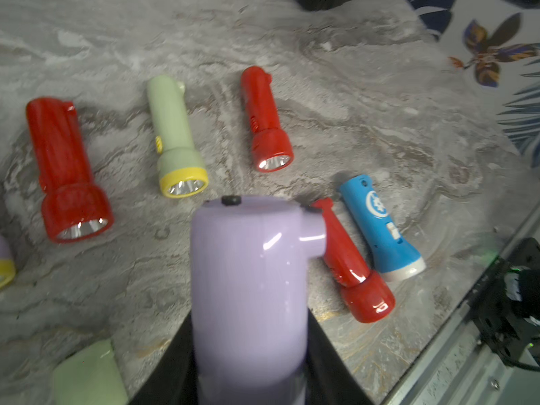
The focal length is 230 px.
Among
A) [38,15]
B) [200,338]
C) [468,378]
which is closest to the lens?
[200,338]

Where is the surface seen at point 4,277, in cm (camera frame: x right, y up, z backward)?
(-20.0, -5.3, -15.6)

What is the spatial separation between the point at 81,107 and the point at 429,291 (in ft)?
1.50

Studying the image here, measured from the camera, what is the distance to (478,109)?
1.567ft

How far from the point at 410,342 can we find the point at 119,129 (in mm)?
396

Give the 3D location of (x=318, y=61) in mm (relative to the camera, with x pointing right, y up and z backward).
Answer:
(76, 211, -358)

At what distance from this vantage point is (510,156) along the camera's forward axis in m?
0.47

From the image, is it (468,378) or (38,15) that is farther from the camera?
(468,378)

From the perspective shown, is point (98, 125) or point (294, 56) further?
point (294, 56)

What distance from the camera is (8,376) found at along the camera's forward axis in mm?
158

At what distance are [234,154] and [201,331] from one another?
221 millimetres

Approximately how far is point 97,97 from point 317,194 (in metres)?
0.27

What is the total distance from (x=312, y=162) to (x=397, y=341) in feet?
0.72

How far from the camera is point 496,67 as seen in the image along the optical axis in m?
0.48

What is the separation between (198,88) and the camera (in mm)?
273

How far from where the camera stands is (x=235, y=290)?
0.206ft

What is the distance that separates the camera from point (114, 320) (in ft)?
0.62

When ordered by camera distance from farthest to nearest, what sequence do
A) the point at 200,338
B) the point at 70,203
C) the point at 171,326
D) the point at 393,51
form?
the point at 393,51, the point at 171,326, the point at 70,203, the point at 200,338

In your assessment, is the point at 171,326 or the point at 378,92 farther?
the point at 378,92

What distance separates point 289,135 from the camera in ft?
0.99

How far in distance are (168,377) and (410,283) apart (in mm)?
321

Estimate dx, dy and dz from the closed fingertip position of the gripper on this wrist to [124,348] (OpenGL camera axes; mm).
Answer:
(-115, -69, -89)

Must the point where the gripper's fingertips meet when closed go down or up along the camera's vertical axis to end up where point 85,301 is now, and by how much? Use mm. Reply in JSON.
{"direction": "down", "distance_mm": 33}

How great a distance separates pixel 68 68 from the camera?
0.22m

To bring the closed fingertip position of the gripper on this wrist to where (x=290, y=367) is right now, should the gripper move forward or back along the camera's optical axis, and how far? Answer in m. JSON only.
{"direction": "back", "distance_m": 0.028}

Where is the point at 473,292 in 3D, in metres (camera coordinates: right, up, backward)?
(0.273, -0.114, -0.337)

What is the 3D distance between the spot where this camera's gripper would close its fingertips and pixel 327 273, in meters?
0.19
